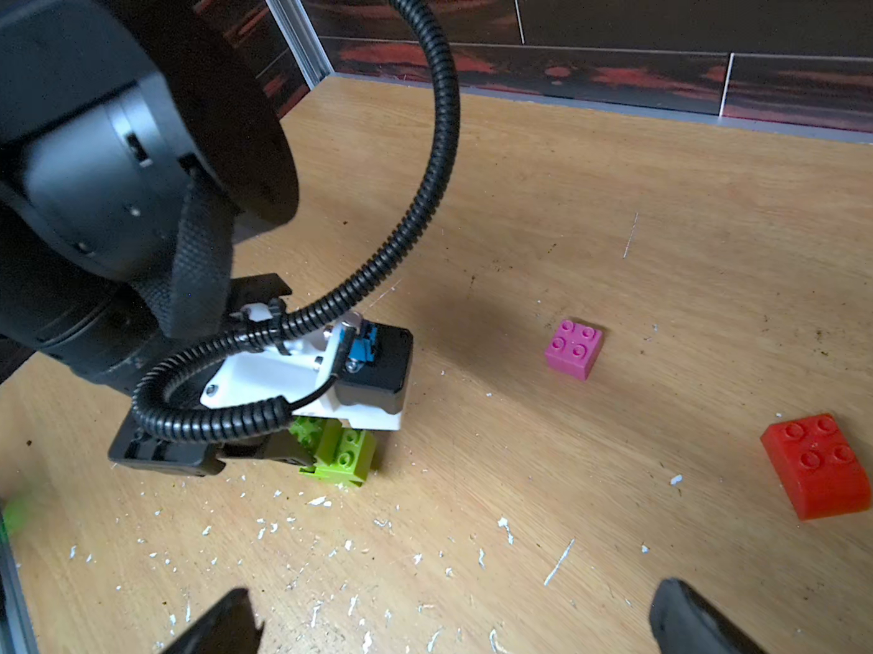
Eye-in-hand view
[request] After a horizontal flip of the image, would the red brick located at x=816, y=465 sit on the left side of the pink brick located at x=572, y=349?
A. no
B. yes
[reply] B. yes
[request] Pushing the red brick located at x=816, y=465 leftward: does that bring it nearer the image centre?
A. yes
B. no
[reply] A. yes
